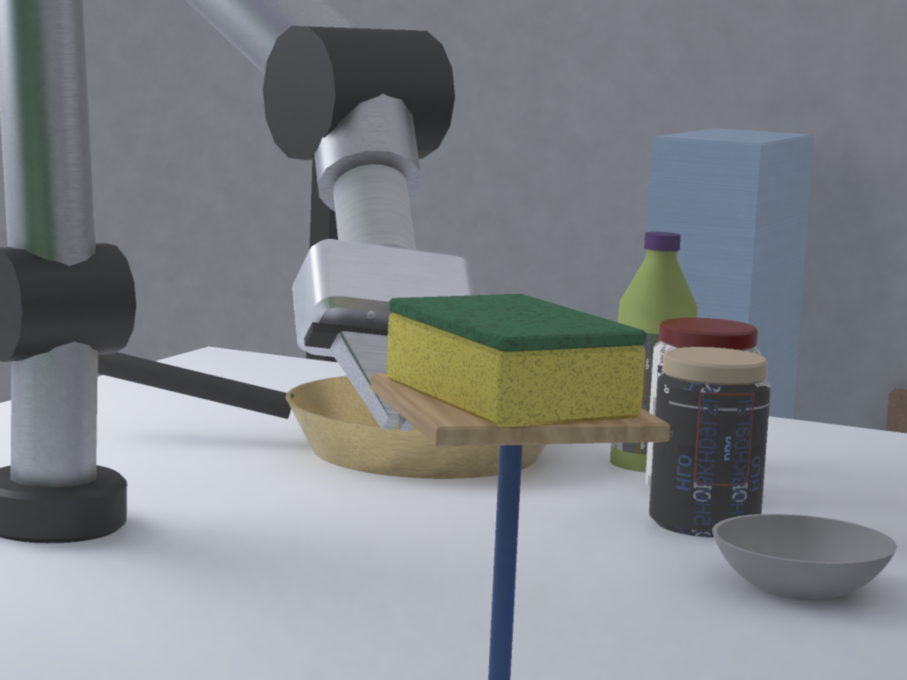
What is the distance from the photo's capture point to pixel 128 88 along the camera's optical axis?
4672mm

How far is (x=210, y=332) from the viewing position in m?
4.67

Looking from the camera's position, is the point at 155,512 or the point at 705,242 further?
the point at 705,242

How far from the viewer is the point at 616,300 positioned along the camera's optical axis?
422.3cm

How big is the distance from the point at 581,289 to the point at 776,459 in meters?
2.59

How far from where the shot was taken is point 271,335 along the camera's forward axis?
459.9 cm

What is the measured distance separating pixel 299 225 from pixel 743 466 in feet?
10.50

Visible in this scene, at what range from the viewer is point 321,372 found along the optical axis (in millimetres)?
1981

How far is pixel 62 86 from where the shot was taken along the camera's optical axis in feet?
4.29

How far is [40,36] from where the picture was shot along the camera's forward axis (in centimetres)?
129.9

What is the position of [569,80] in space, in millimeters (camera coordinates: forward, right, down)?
(4199, 254, -568)

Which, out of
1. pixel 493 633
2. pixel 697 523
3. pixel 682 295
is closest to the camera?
pixel 493 633

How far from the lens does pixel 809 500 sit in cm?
153.2

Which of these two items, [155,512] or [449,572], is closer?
[449,572]

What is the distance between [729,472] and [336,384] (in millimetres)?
444

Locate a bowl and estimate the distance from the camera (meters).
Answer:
[806, 546], 1.335 meters

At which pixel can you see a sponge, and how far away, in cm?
(516, 359), 75.5 cm

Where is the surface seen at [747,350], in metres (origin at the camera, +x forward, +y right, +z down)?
(1.500, 0.229, 0.008)

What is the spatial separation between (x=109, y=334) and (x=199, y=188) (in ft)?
10.95
